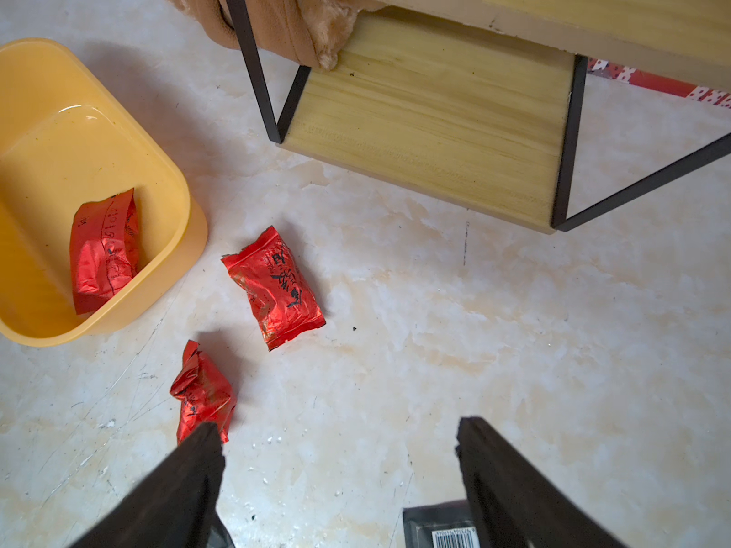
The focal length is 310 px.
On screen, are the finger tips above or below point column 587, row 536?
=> above
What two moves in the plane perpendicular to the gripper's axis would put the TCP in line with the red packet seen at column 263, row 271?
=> 0.066 meters to the left, then 0.033 meters down
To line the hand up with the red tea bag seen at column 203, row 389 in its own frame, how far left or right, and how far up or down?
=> 0.103 meters to the left, then 0.092 meters down
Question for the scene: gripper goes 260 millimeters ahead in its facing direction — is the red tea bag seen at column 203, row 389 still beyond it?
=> no
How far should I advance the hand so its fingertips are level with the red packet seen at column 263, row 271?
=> approximately 0.179 meters
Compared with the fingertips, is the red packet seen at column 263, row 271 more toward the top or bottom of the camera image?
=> top
